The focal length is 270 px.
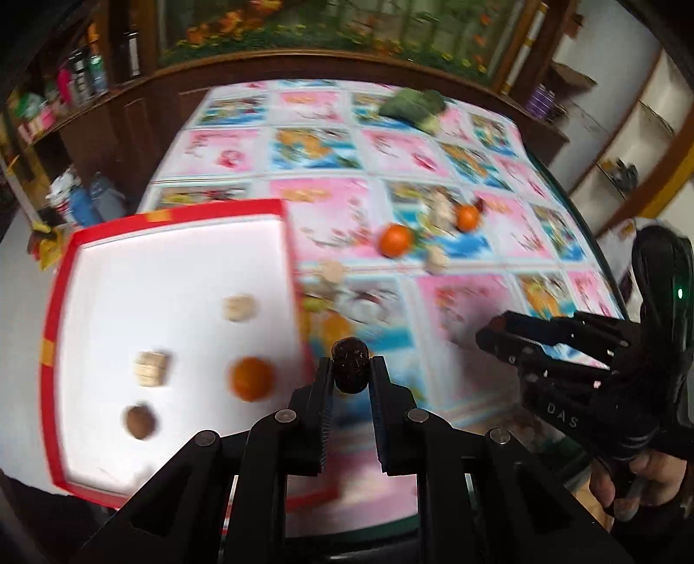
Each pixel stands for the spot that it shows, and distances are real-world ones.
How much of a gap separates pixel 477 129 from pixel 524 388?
62.0cm

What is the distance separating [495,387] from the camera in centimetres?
22.0

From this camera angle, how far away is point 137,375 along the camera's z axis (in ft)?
0.47

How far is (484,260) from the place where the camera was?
0.30 metres

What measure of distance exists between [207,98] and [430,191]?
0.51 meters

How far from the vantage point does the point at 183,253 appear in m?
0.22

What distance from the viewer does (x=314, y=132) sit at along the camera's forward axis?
368 mm

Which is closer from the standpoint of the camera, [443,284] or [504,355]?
[504,355]

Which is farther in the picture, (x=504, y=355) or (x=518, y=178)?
(x=518, y=178)

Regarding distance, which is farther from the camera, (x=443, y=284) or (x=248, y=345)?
(x=443, y=284)

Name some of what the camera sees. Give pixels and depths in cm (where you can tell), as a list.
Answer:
- shallow red-rimmed white tray [65,278]
- round orange tangerine [253,378]: 16.6 cm
- small brown round fruit [140,422]: 13.1 cm

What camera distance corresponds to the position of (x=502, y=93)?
1.07 metres

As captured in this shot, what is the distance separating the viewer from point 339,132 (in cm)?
37.9

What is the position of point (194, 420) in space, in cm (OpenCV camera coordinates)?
(-11.7, 9.3, 15.9)

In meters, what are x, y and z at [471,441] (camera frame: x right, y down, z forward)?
(0.035, 0.042, 0.064)

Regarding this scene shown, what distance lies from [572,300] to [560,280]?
37 millimetres

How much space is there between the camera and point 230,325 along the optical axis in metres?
0.20

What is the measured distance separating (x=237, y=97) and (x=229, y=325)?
494 millimetres
